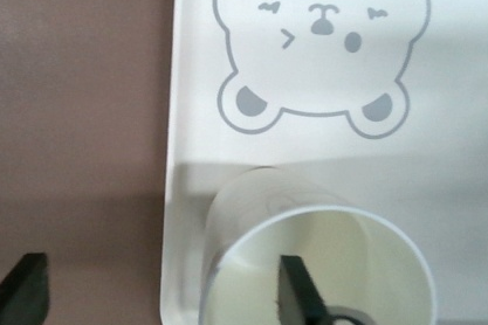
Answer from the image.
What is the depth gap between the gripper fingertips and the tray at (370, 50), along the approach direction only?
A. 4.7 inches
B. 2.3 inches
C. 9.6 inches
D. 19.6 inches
B
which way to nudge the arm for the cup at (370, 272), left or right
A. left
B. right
B
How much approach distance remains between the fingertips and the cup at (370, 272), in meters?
0.008 meters
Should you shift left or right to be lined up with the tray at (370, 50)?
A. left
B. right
B
